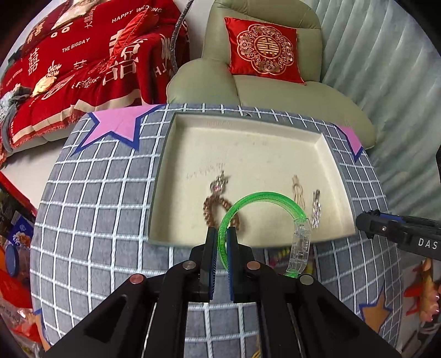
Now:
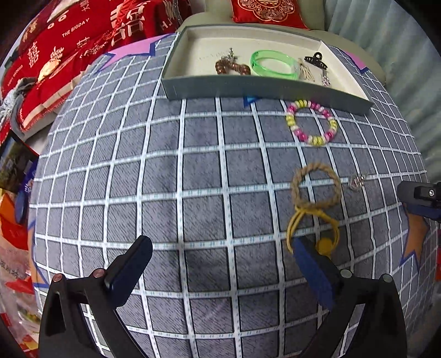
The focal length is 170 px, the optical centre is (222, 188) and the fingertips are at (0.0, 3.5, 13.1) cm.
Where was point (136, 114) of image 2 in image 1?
[125, 253]
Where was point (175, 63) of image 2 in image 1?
[159, 198]
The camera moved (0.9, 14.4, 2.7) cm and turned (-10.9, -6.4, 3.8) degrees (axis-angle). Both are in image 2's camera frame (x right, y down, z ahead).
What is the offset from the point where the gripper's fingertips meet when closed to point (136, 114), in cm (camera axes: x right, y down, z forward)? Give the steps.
Same point in image 1: (125, 253)
Lens distortion: too large to triangulate
Depth ≈ 17.4 cm
Right of the camera ≈ -10.5 cm
Down from the camera ≈ -9.1 cm
Offset = (right, down, depth) - fingertips = (-10.5, -9.1, 17.4) - (0.0, 3.5, 13.1) = (-10.5, -12.6, 4.3) cm
If I closed now, would that point be between the fingertips? no
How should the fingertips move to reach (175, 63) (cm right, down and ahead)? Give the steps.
Same point in image 1: (159, 198)
Lens distortion: too large to triangulate
Depth ≈ 18.4 cm
Right of the camera ≈ -6.5 cm
Down from the camera ≈ -17.6 cm
Offset = (right, down, depth) - fingertips = (-6.5, -17.6, 18.4) - (0.0, 3.5, 13.1) = (-6.5, -21.1, 5.3) cm
If I closed now, would that point be between the fingertips? no
